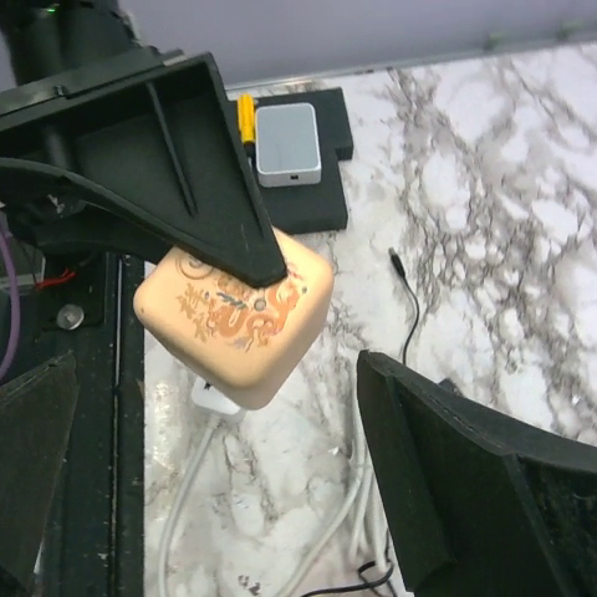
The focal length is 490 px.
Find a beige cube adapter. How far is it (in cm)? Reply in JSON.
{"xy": [243, 336], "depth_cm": 16.4}
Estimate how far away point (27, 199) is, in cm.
21.5
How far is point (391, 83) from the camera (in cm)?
64.2
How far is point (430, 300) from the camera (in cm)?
49.8
